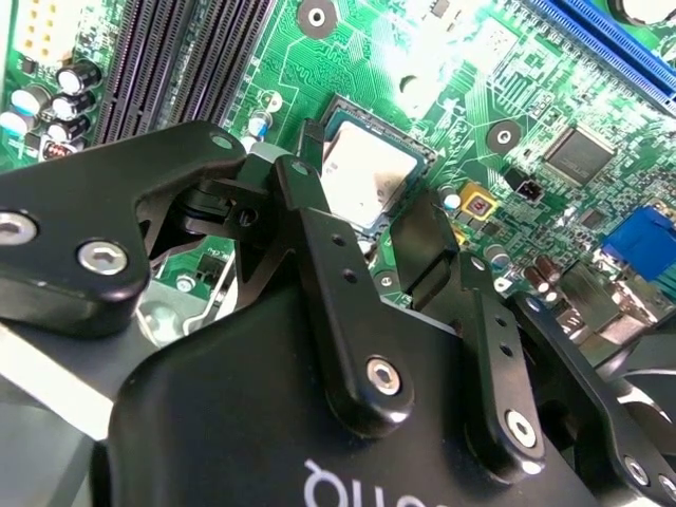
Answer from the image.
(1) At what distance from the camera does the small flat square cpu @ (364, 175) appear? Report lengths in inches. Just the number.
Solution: 5.8
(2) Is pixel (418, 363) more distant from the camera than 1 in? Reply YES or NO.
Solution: YES
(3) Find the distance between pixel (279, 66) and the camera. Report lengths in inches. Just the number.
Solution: 5.3
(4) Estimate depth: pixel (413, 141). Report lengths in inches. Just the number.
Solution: 5.8
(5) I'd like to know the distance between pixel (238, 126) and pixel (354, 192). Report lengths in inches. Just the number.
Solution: 1.8
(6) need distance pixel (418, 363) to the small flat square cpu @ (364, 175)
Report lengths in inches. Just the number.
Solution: 3.2
